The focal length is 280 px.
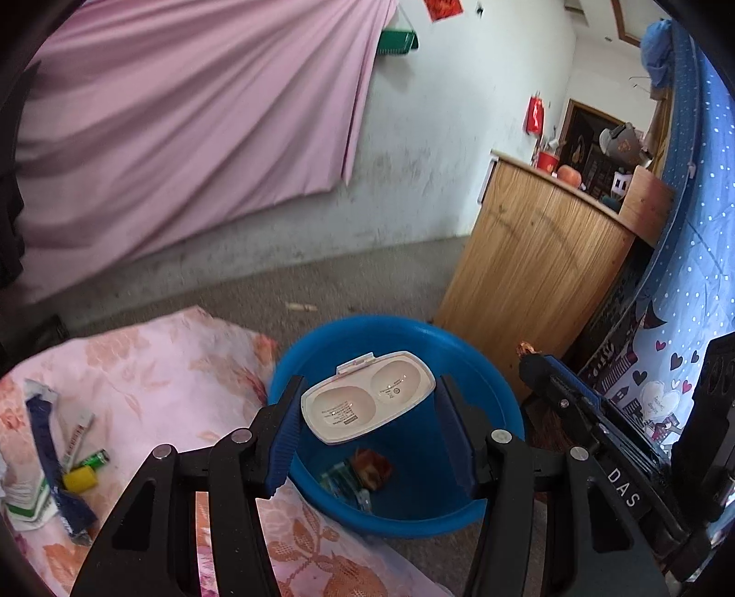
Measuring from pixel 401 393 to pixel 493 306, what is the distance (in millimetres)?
670

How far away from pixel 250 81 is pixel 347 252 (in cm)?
95.3

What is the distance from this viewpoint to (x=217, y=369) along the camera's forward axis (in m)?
0.203

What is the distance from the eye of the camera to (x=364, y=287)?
1219 mm

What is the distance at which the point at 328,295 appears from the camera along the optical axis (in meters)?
1.114

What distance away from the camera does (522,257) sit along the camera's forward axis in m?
0.596

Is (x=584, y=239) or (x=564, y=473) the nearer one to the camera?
(x=564, y=473)

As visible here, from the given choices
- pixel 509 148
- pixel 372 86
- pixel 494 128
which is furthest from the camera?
pixel 509 148

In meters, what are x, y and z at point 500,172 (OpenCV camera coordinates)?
(0.315, -0.328, 0.565)

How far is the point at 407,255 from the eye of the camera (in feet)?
5.152

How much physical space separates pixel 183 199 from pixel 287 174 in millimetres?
374

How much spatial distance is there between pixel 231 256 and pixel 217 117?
0.535 metres

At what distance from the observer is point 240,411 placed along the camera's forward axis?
184mm

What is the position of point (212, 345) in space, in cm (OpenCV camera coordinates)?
(-14.3, 3.3, 22.8)

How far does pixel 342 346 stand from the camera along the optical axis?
327 millimetres

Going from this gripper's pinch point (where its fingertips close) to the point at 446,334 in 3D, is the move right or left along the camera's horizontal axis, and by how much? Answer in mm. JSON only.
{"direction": "right", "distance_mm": 99}

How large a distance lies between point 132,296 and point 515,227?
122.9 centimetres

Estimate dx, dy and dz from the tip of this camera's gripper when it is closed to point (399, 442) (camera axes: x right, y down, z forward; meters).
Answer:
(0.050, 0.183, 0.293)

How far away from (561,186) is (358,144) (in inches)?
33.79

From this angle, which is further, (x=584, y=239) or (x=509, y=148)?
(x=509, y=148)

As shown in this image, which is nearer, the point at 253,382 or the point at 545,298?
the point at 253,382

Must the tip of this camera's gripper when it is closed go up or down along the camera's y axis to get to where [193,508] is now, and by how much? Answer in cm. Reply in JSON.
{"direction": "down", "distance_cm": 2.1}

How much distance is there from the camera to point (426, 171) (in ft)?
4.628

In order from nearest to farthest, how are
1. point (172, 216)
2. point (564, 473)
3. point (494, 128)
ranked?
point (564, 473)
point (172, 216)
point (494, 128)

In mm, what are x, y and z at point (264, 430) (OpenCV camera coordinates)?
(-31, 36, 74)

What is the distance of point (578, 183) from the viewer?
1.733ft

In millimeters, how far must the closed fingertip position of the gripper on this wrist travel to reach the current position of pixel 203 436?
120
